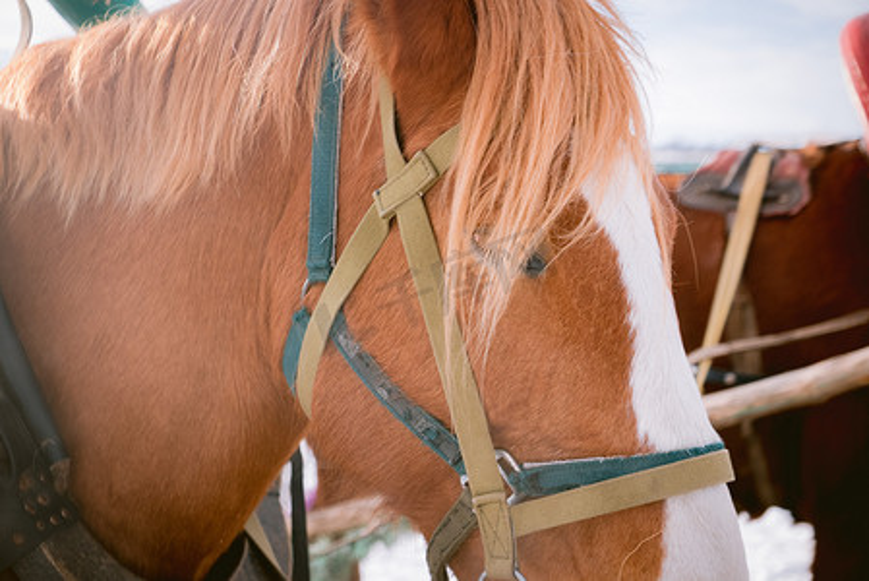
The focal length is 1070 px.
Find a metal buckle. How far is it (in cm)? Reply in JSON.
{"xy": [506, 471], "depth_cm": 85.6}
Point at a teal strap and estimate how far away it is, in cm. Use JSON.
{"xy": [326, 173], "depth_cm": 90.1}
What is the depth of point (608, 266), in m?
0.832
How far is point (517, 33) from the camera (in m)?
0.865
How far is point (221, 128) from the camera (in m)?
0.933
